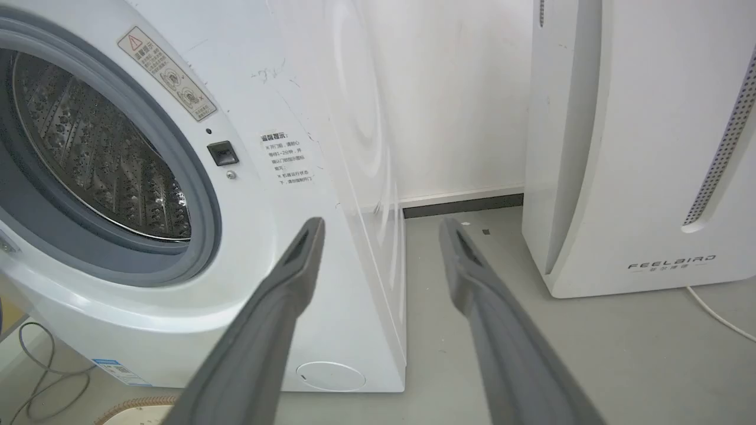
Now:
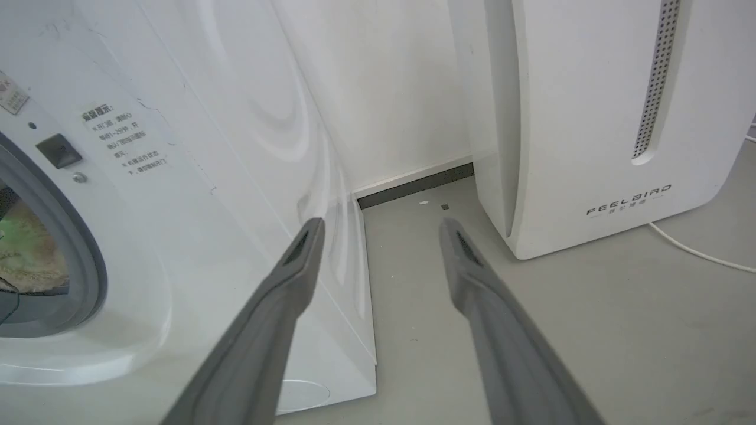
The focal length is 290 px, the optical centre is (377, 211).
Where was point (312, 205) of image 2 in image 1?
[380, 215]
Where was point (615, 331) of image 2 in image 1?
[635, 382]
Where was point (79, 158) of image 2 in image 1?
[237, 161]
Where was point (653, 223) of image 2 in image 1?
[691, 287]
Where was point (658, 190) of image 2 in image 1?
[702, 258]
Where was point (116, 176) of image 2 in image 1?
[268, 182]
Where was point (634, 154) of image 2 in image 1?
[685, 222]
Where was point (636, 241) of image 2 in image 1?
[672, 302]
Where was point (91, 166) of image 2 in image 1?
[246, 169]
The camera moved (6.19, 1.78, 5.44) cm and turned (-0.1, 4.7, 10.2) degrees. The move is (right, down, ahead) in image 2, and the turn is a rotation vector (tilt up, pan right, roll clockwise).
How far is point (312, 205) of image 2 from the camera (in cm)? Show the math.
Same point in image 1: (380, 215)
Lens distortion: small
With the camera's turn undone = (380, 215) rotated by (0.1, -4.7, -10.2) degrees = (357, 216)
Parallax in x = 357 − 312 = 45 px
Pixels from centre = 357 − 377 = -20 px
Depth = (focal length × move right − pixels from centre × move ahead) / parallax = (290 × 6.19 − (-20) × 5.44) / 45 = (1795.1 − (-108.8)) / 45 = 1903.9 / 45 = 42.3 cm
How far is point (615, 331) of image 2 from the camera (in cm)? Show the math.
Same point in image 1: (635, 382)
Lens distortion: too large to triangulate
Estimated depth ≈ 43.3 cm
